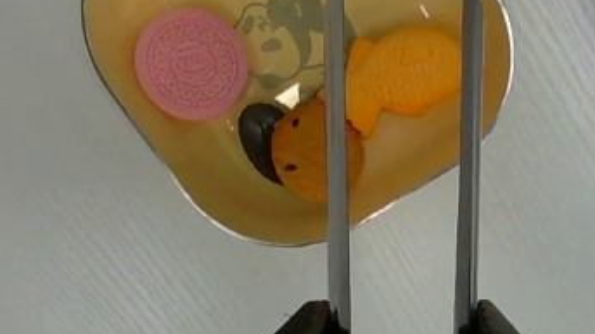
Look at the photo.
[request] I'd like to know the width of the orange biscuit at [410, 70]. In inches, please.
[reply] 1.3 inches
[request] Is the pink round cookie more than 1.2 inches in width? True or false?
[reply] True
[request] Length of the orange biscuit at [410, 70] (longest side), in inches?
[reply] 1.9 inches
